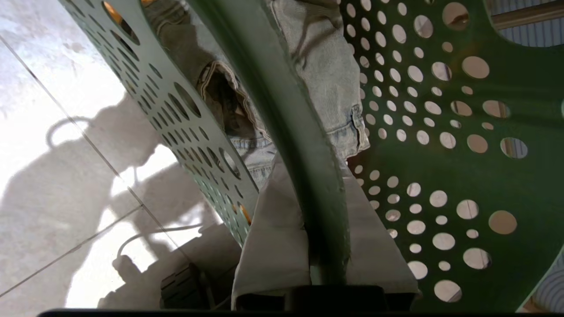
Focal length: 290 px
[request] How far away does point (53, 164) sit from the point where this was shot? In metres, please.
[reply] About 0.456 metres from the camera.
[request] How far would I have to move to get from point (120, 270) to point (62, 215) in a straight line? In metres, please.
[reply] Looks like 0.142 metres.
[request] Where along the depth axis is point (46, 224), counting from the camera? In metres, please.
[reply] About 0.469 metres.
[request] What's the range from the camera to point (65, 165)? In metres, please.
[reply] I'd say 0.464 metres.
[request] Depth estimate for point (62, 215), please. In metres, please.
[reply] I'd say 0.476 metres.
[request] camera to point (35, 216) distance pls
In metres, please.
[reply] Around 0.461 metres.
[request] Please tell me the depth of point (120, 270) as seen from the camera. In metres, please.
[reply] That's 0.531 metres.
[request] What distance separates point (17, 283) from the camera? In metres, please.
[reply] The camera is 0.469 metres from point (17, 283).
